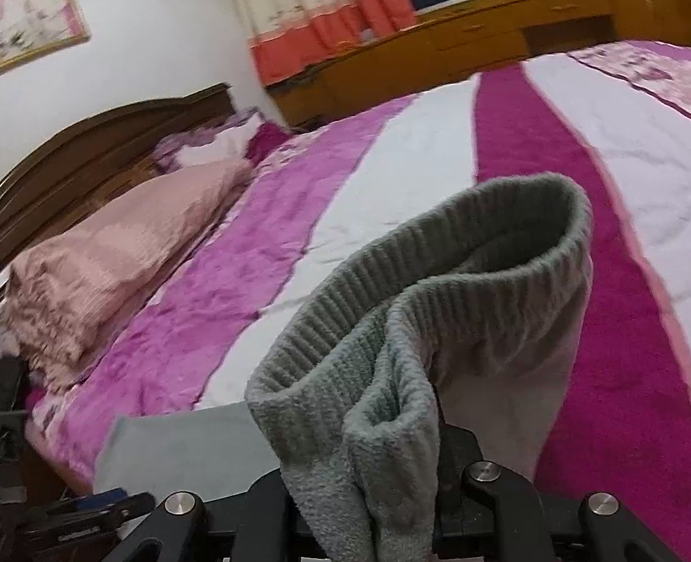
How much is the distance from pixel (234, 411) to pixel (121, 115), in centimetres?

Around 166.3 cm, point to point.

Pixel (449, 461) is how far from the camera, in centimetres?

Its depth is about 8.1 cm.

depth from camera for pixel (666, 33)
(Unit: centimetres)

Maybe 124.7 cm.

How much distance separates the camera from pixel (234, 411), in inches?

About 13.8 in.

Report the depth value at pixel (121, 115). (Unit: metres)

The camera is 1.431 m from pixel (121, 115).

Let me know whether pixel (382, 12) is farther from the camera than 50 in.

Yes.

